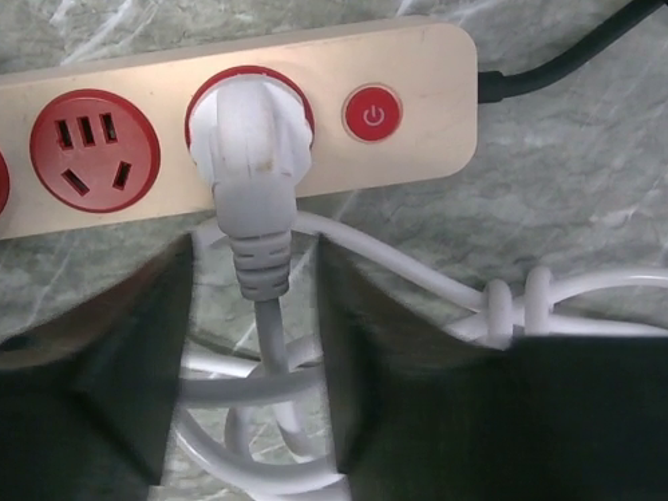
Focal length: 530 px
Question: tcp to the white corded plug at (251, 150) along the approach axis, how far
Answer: 0.005 m along the approach axis.

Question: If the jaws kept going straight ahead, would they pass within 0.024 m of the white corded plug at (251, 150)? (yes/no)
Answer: No.

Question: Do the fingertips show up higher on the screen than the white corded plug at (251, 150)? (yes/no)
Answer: No.

